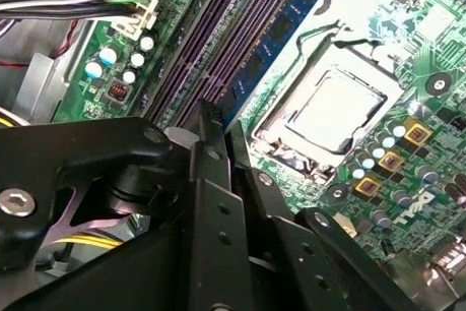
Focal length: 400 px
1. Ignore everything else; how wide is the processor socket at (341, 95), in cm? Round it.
7 cm
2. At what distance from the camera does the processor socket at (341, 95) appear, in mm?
192 mm
